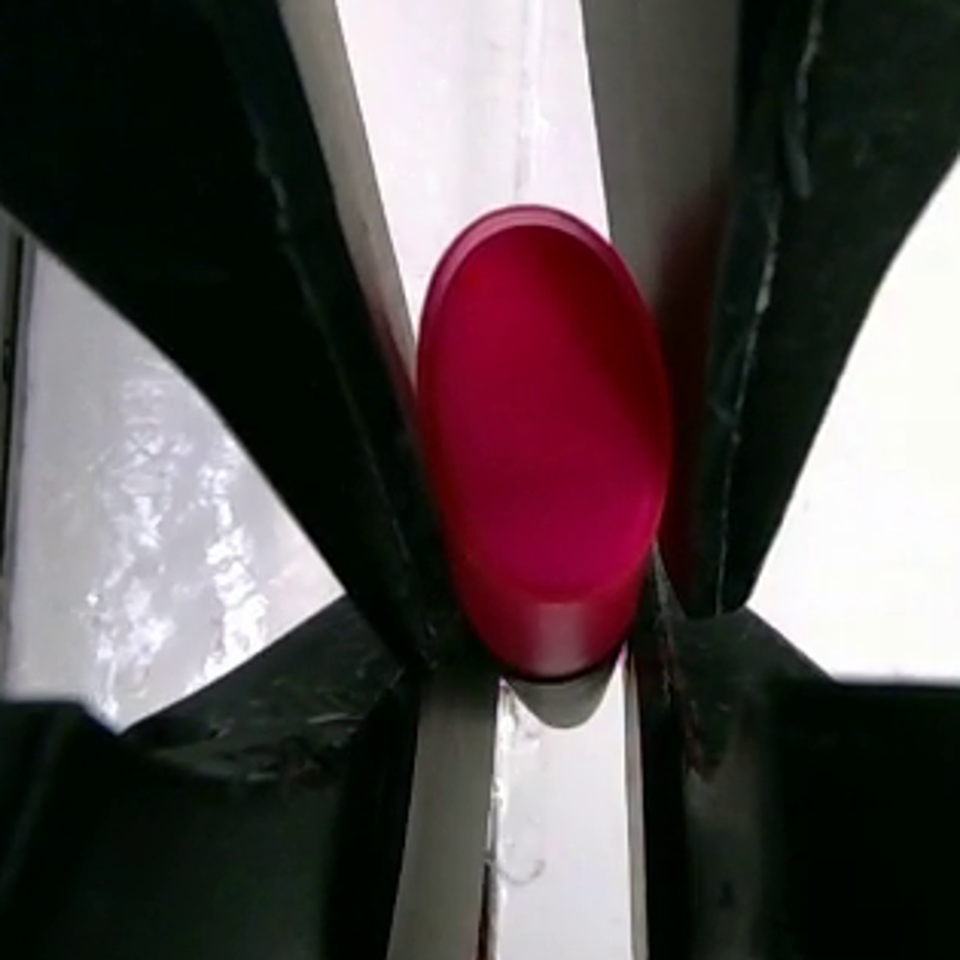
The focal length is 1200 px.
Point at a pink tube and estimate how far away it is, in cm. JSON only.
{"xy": [568, 431], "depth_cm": 7.9}
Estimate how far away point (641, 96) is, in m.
0.082
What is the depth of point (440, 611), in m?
0.088
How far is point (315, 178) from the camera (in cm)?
5.6
